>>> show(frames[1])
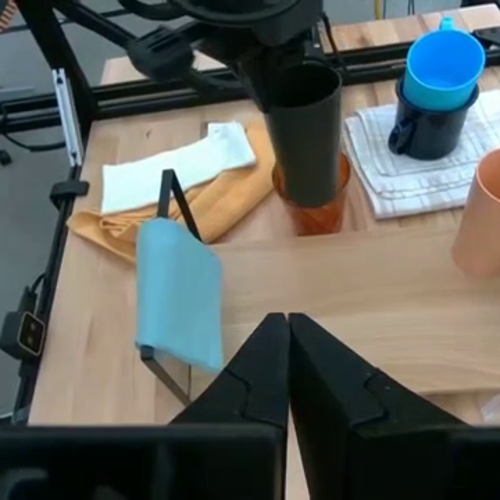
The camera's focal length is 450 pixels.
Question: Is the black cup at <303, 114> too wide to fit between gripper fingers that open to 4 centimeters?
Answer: Yes

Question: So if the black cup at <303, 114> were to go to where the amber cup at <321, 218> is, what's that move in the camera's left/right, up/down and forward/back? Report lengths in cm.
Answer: right by 4.0, down by 7.9, forward by 15.1

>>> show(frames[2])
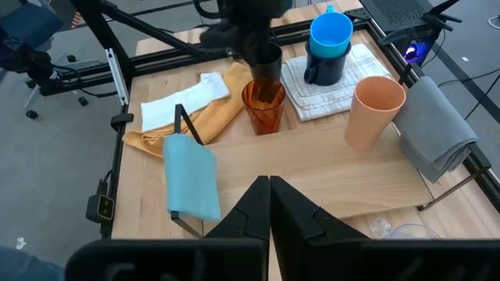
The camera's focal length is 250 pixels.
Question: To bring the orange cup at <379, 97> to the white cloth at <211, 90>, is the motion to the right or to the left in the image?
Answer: left

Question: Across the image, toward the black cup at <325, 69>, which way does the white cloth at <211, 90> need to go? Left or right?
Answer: right

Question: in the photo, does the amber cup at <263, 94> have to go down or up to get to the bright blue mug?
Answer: up

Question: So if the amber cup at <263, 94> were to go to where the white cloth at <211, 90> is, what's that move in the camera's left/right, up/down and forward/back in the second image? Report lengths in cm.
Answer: left by 12.8, up by 3.3, forward by 11.2

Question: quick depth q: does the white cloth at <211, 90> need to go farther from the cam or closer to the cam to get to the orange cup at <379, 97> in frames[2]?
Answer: closer

